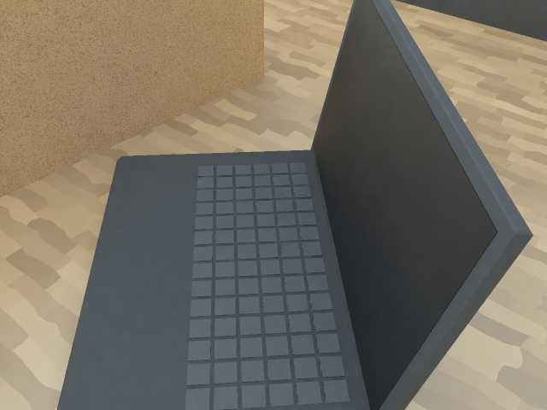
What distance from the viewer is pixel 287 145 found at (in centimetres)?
58.9

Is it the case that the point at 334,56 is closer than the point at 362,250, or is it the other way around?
the point at 362,250

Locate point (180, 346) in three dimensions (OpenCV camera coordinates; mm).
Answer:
(-68, 104, 383)

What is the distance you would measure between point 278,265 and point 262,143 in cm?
19.3

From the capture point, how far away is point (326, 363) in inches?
14.71

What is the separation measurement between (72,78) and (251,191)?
0.681 ft

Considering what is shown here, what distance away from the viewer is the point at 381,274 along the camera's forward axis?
1.120 feet

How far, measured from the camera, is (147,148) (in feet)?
1.91

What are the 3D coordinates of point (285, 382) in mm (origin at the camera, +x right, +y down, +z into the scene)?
(8, 124, 363)

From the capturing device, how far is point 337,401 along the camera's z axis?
0.35 metres

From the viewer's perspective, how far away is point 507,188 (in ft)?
1.77

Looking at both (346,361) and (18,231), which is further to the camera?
(18,231)

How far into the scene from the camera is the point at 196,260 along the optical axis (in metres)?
0.44

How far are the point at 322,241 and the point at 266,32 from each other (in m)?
0.46

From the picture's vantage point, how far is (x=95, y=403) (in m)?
0.35

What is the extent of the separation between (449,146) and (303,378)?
194 millimetres

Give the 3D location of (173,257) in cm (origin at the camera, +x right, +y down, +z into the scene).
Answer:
(-8.6, 4.5, 44.7)

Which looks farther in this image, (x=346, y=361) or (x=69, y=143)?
(x=69, y=143)

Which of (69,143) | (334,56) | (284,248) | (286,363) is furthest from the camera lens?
(334,56)

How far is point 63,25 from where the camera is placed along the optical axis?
47.5cm

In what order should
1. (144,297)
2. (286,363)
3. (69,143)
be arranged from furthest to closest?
1. (69,143)
2. (144,297)
3. (286,363)

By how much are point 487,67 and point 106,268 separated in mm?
586

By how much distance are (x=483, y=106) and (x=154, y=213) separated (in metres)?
0.43
